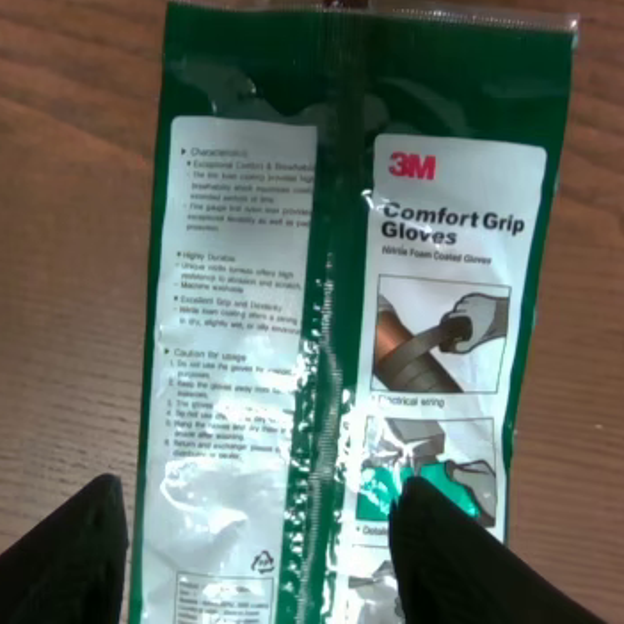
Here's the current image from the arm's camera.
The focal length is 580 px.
Where does the glove package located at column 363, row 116 sit laterally compared with the fingertips?
3.6 cm right.
Tell me how much farther the gripper must advance to line up with the glove package.
About 12.8 cm.
What vertical correction in the tool frame aligns the tool tip with the glove package?
4.4 cm up.
